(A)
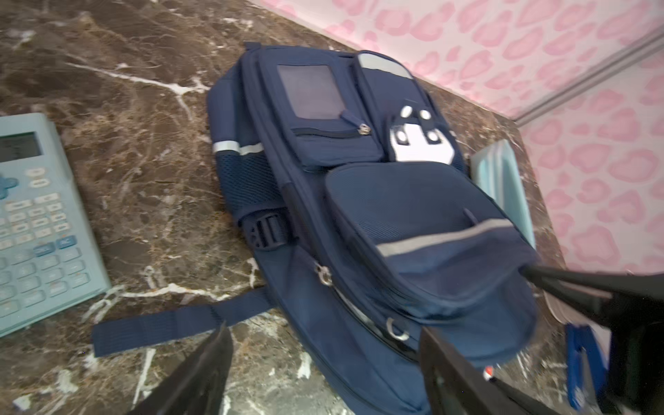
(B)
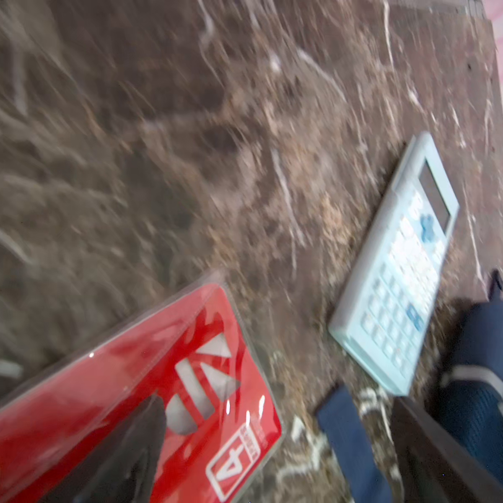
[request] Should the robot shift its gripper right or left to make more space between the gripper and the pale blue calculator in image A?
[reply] right
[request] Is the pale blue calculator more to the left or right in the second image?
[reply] right
